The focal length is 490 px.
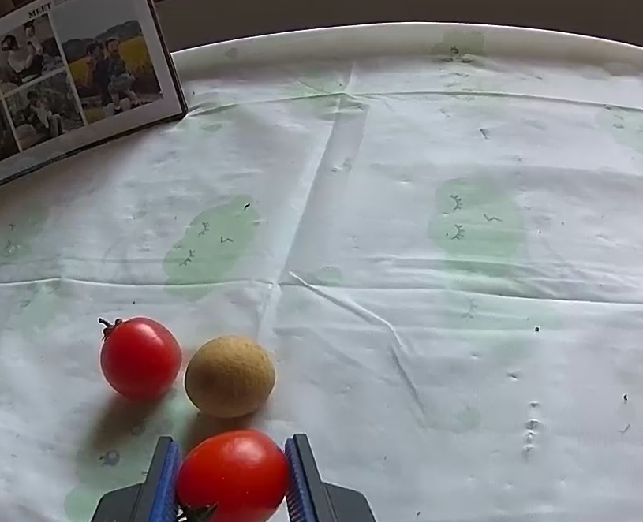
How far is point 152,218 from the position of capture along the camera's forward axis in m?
0.253

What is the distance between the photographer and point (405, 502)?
0.400 feet

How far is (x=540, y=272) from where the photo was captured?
0.181 m

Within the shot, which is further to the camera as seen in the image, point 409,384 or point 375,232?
point 375,232

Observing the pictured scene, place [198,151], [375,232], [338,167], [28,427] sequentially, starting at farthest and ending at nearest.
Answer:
[198,151]
[338,167]
[375,232]
[28,427]

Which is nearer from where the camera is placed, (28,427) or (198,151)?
(28,427)

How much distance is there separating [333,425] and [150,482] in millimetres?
69

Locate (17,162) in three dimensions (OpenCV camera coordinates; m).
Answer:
(-0.254, -0.093, 0.352)

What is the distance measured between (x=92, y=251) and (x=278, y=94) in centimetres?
18.8

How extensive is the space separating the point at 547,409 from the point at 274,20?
2.187 ft

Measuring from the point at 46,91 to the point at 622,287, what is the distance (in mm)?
408

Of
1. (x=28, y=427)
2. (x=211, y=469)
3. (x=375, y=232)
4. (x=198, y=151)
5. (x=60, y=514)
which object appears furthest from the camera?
(x=198, y=151)

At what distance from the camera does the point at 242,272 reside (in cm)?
20.5

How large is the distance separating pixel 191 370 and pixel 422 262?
10.1cm

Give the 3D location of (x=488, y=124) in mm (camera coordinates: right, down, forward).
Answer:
(103, -83, 275)

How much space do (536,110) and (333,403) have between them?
24.0 centimetres

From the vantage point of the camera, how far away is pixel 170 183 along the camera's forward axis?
0.915ft

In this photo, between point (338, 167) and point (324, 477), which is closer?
point (324, 477)

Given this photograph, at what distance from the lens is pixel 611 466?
117 mm

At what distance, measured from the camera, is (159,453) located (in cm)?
10.1

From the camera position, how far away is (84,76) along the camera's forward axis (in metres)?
0.337

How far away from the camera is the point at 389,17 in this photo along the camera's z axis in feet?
2.041

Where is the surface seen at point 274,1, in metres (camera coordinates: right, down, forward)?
(-0.052, -0.381, 0.637)
